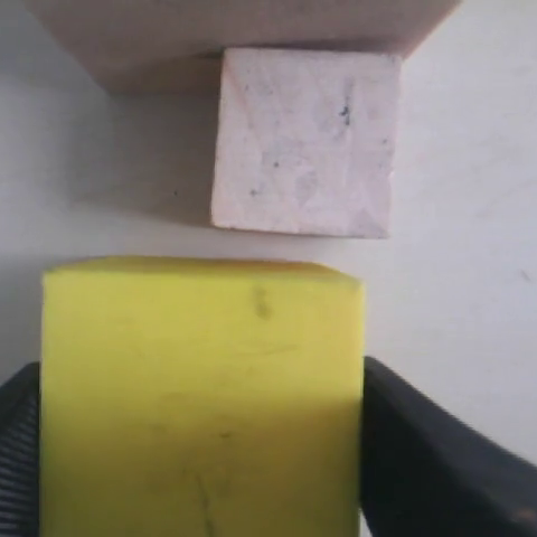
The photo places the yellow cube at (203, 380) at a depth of 10 cm.
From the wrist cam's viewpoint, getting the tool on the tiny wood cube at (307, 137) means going up.
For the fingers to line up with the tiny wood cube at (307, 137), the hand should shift 2 cm to the right.
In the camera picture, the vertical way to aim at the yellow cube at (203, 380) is up.
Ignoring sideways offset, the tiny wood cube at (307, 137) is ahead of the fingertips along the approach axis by 2 cm.
